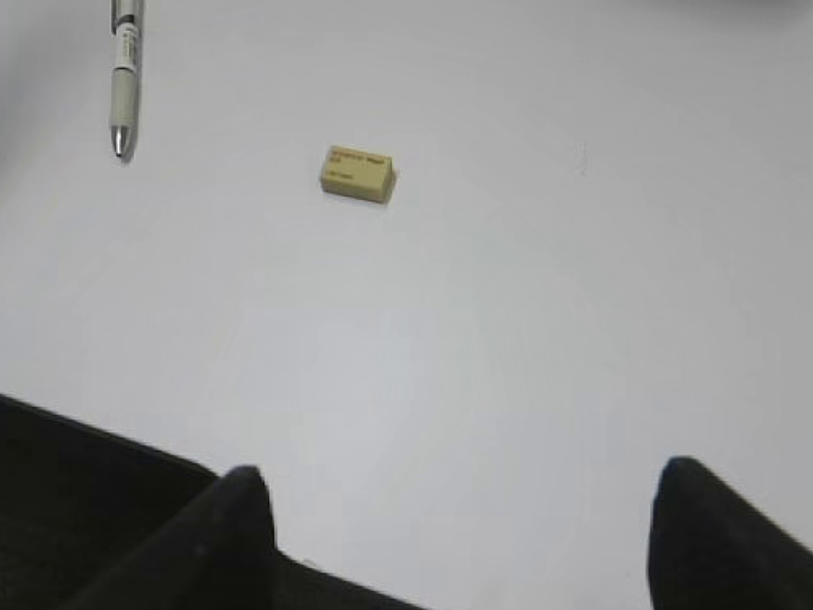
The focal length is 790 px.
Prompt: To line the hand up with the white pen, how far left or right, and how far up or down? Round it.
Response: left by 0.17 m, up by 0.02 m

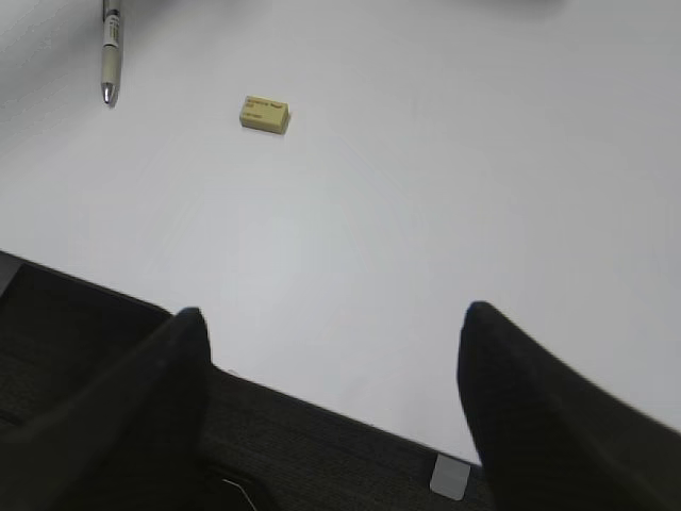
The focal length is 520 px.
Prompt: To line the hand up with the white pen, how far left or right, and how far up or down? Round it.
Response: left by 0.16 m, up by 0.02 m

